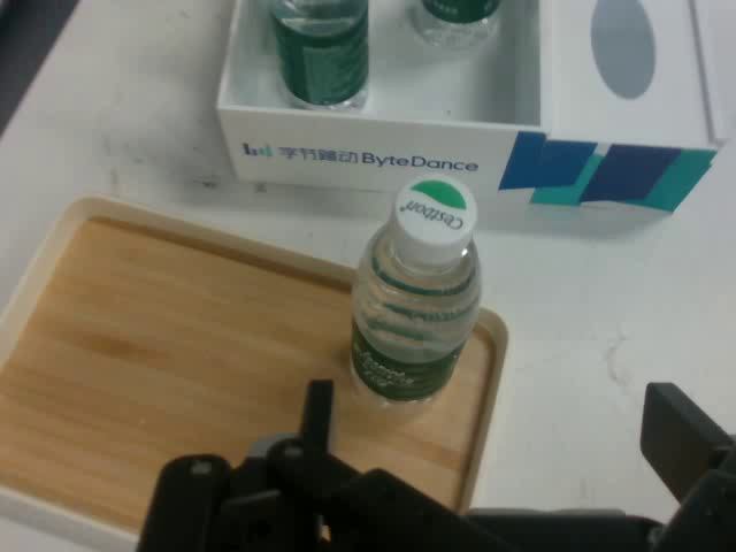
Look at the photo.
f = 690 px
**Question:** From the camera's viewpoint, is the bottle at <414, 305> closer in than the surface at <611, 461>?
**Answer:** Yes.

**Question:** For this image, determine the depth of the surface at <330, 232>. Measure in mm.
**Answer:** 466 millimetres.

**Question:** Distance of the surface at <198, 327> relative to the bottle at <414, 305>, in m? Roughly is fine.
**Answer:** 0.19 metres.

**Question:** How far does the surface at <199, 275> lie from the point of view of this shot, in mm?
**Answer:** 450 millimetres.

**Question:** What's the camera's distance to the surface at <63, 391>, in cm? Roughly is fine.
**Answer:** 42 centimetres.

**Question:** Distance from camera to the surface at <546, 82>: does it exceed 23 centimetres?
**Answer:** Yes.

